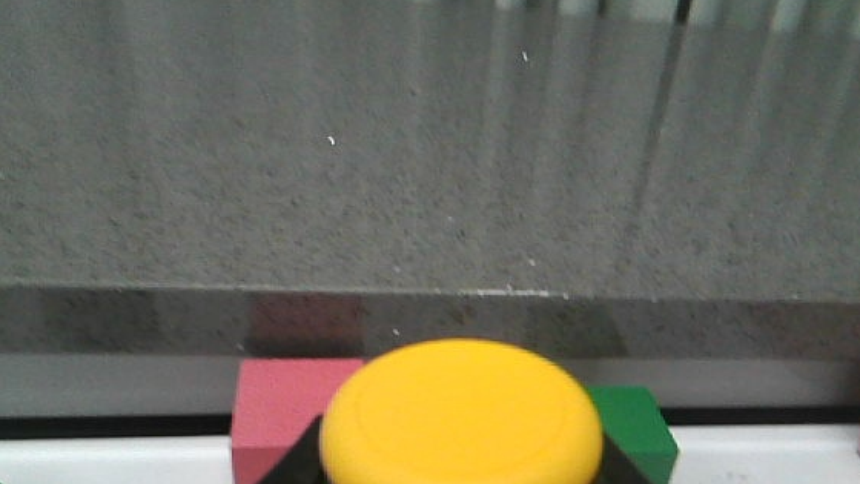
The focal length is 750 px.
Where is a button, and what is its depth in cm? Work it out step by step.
Location: (456, 440)
Endpoints: (321, 441), (601, 441)
Apparent size = 601 - 321 = 280 px
True size: about 3.8 cm
Depth = focal length * true size / apparent size = 750 * 3.8 / 280 = 10.2 cm
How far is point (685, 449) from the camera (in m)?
0.436
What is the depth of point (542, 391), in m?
0.108
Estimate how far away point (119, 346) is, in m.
0.369
